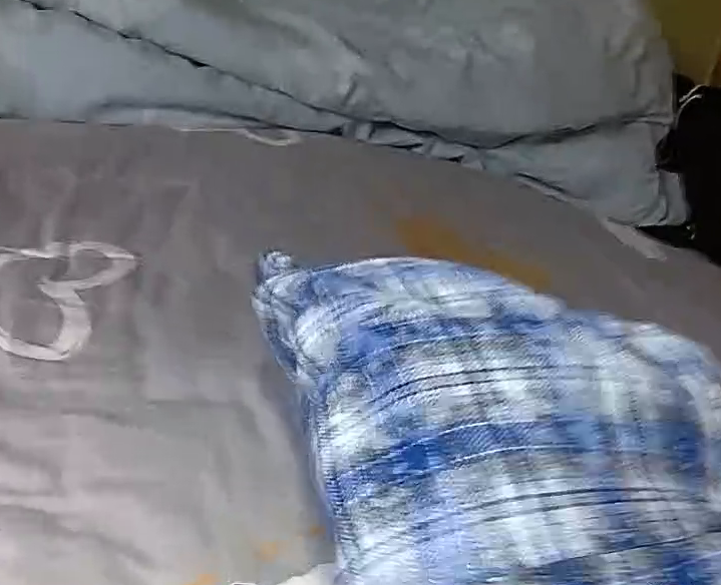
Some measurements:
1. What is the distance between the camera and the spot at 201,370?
It's about 301 millimetres away.
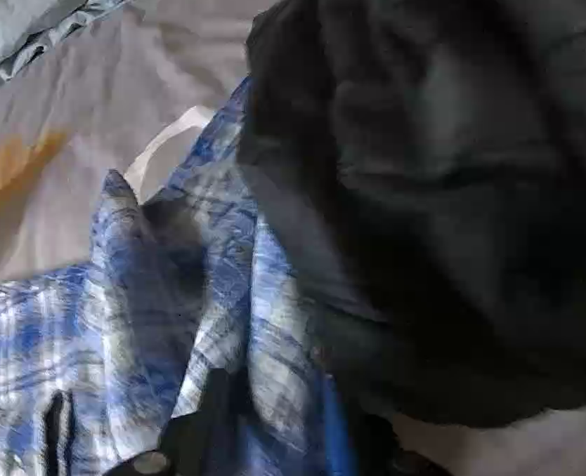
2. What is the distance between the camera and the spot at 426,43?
It's about 69 millimetres away.
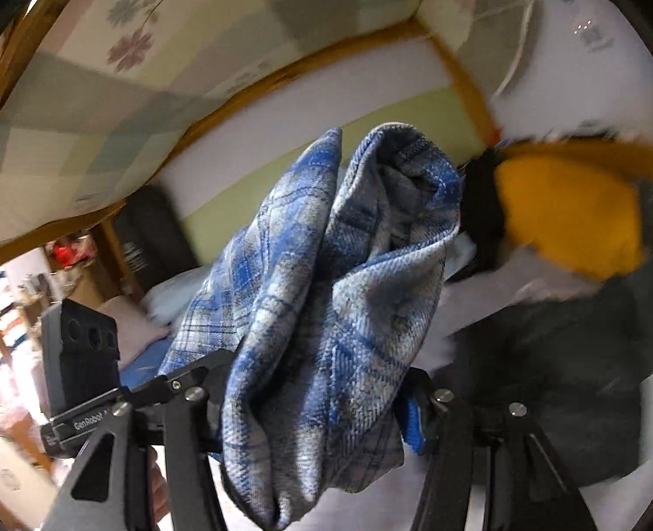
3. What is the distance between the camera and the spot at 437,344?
It's about 464 millimetres away.
